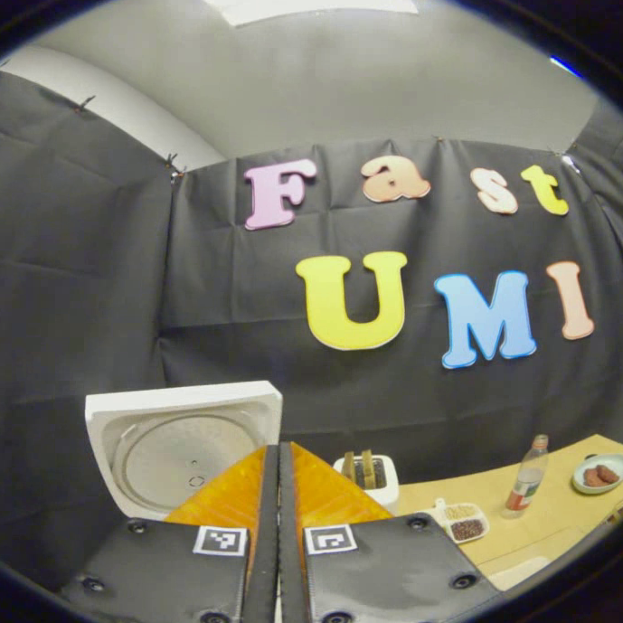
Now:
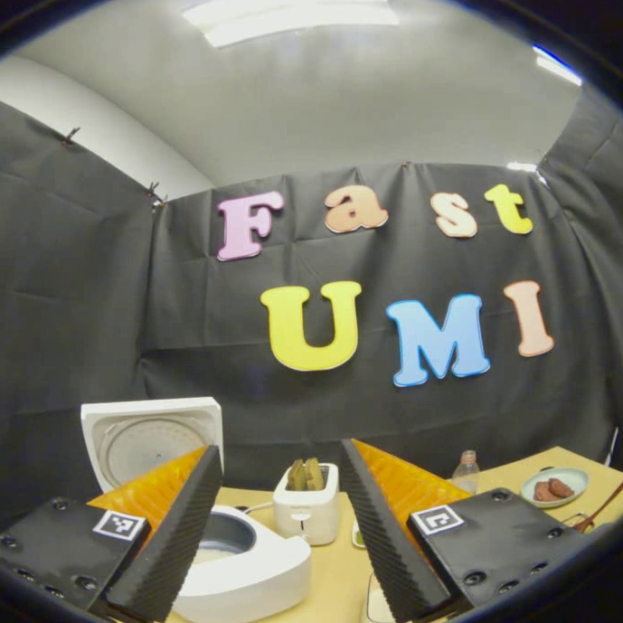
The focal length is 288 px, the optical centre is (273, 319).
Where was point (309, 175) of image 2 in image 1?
[342, 145]
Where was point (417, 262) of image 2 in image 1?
[461, 236]
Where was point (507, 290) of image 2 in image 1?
[550, 270]
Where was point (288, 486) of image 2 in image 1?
hidden
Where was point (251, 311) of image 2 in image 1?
[285, 283]
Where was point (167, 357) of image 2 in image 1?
[187, 336]
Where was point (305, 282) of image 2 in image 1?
[344, 252]
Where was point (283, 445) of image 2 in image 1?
[319, 434]
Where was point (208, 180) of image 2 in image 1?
[222, 156]
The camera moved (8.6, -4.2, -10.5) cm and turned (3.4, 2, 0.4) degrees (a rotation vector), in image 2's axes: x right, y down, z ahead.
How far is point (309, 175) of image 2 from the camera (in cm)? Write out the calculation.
Match in image 1: (342, 145)
Lens distortion: too large to triangulate
Estimated depth ≈ 114.5 cm
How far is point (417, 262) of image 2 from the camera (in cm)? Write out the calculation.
Match in image 1: (461, 236)
Lens distortion: too large to triangulate
Estimated depth ≈ 90.8 cm
